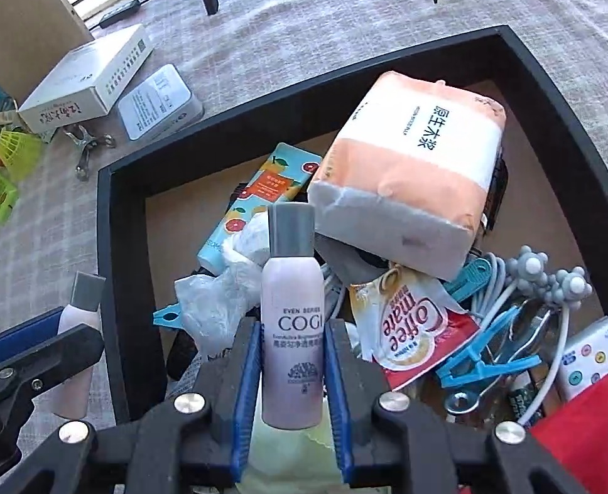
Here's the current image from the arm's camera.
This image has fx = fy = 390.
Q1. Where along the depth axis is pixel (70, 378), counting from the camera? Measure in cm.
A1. 13.9 centimetres

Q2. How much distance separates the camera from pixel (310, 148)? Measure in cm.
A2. 26.9 centimetres

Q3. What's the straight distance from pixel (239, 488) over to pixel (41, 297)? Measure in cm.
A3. 25.5 centimetres

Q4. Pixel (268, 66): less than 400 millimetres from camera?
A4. yes

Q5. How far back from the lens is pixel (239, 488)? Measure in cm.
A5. 17.2 centimetres

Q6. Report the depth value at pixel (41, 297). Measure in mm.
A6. 296 millimetres

